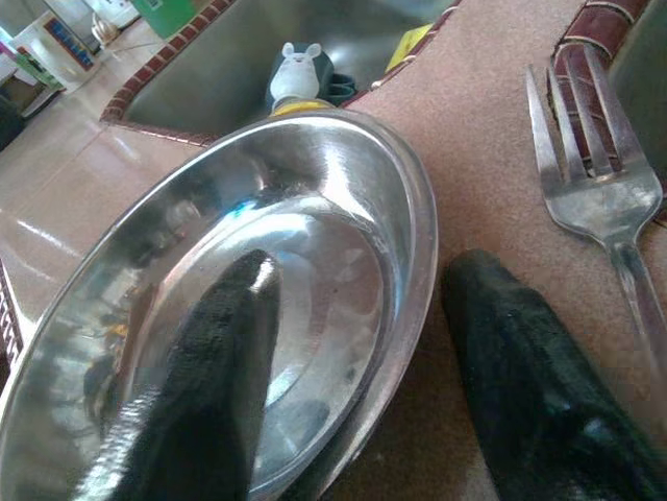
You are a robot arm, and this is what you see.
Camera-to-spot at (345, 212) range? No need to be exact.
15 centimeters

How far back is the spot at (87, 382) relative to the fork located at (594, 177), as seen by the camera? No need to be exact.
6 centimeters

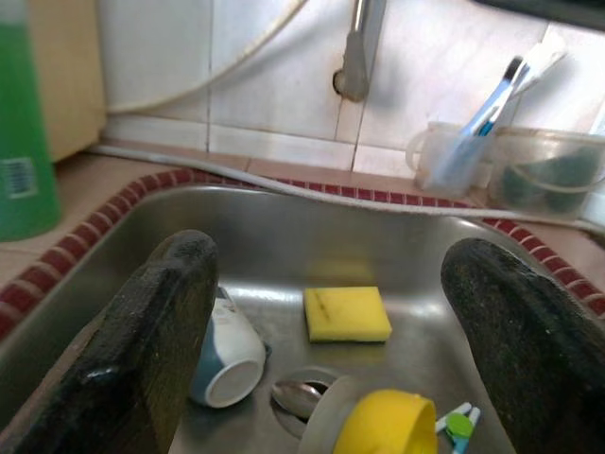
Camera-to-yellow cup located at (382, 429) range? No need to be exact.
24 centimeters

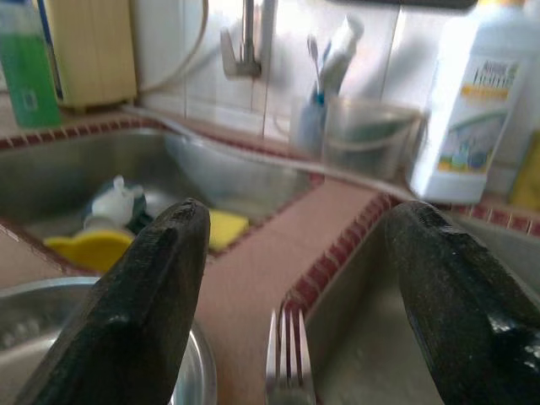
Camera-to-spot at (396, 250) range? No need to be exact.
9 centimeters

